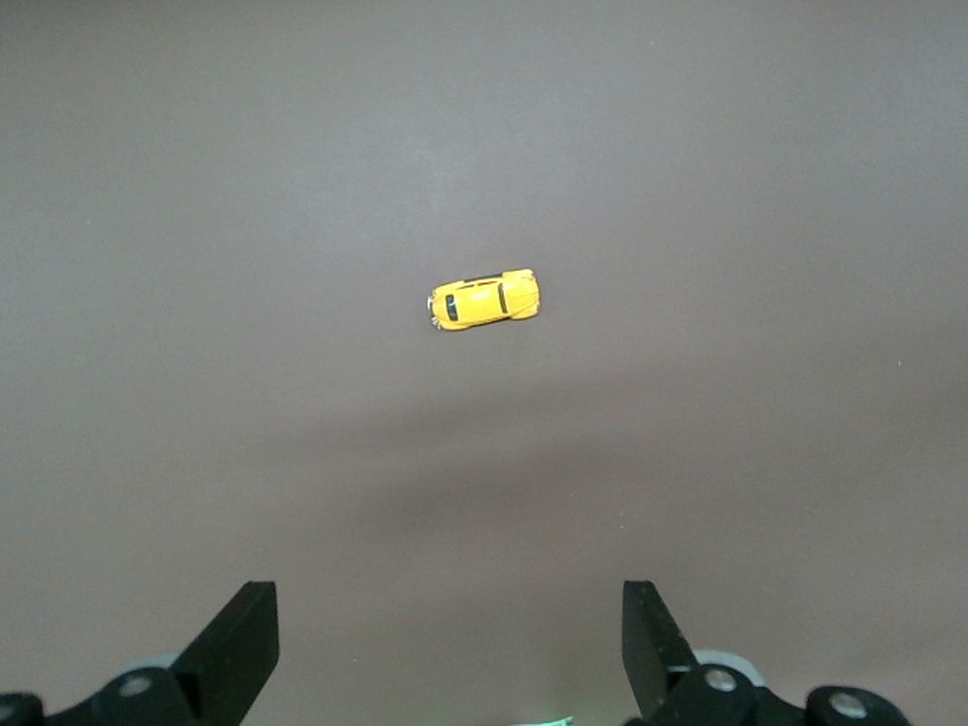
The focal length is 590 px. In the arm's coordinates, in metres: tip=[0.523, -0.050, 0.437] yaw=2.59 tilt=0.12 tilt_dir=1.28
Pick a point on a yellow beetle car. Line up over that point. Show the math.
Yellow beetle car: pixel (478, 301)
Where the gripper would land: (464, 342)
Gap right in the image ≈ 0.015 m
Gap up in the image ≈ 0.044 m
Image right, in the arm's axes = (cos(yaw), sin(yaw)) = (cos(2.59), sin(2.59)) = (-0.852, 0.524)
Image up, in the arm's axes = (-sin(yaw), cos(yaw)) = (-0.524, -0.852)
Move = gap right × image right + gap up × image up = 0.015 × (-0.852, 0.524) + 0.044 × (-0.524, -0.852) = (-0.036, -0.030) m
Target = tip + move = (0.523, -0.050) + (-0.036, -0.030) = (0.487, -0.080) m
Length of the move = √((-0.036)² + (-0.030)²) = 0.047 m
Lined up before the move (within 0.02 m)? 0.047 ≥ 0.02, so no
